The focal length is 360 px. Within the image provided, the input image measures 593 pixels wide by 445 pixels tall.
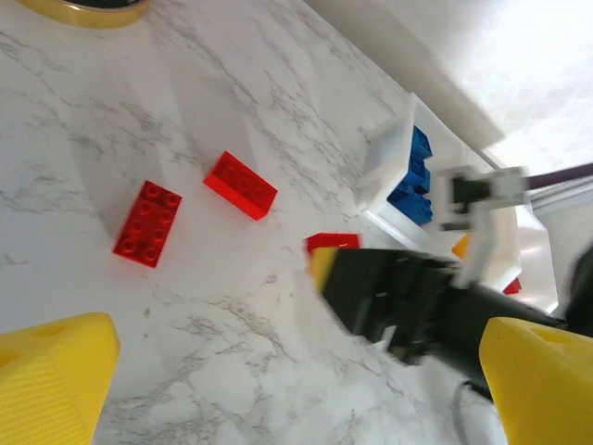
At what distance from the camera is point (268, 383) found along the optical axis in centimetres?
30.7

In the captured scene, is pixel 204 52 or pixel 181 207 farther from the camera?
pixel 204 52

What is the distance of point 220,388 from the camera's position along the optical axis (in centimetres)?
28.1

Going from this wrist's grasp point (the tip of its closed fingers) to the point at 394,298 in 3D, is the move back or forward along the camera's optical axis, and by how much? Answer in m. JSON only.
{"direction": "forward", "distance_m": 0.128}

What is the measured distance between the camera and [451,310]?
0.211m

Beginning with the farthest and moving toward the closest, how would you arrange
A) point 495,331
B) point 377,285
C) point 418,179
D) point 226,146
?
point 418,179
point 226,146
point 377,285
point 495,331

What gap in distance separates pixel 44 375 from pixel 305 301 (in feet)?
0.991

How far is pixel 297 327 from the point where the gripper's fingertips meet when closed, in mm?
258

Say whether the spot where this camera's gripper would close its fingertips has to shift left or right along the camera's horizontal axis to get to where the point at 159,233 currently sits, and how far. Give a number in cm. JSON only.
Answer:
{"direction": "left", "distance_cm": 10.3}

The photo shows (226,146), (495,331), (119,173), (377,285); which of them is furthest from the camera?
(226,146)

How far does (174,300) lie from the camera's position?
283mm

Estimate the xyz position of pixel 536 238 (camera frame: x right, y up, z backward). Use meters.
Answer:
(0.405, -0.030, -0.604)

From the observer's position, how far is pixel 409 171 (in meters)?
0.443

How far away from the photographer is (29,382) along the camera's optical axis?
0.204 feet

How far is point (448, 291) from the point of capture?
21.5cm

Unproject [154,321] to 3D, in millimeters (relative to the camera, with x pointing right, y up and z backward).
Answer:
(-105, -75, -269)

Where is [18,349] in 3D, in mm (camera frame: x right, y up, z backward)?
(-54, -25, -70)

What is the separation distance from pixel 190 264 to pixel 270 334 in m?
0.094

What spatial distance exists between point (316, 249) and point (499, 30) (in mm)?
518

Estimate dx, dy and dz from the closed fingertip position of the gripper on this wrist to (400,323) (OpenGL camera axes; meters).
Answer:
(0.061, -0.030, -0.116)

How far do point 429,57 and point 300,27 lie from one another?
0.789 ft

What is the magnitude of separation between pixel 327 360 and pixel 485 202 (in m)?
0.217

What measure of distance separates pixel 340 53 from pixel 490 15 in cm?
22.9

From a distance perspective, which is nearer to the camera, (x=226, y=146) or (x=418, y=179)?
(x=226, y=146)

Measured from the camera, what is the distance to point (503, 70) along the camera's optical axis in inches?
23.96

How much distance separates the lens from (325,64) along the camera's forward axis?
20.26 inches

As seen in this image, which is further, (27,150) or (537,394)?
(27,150)
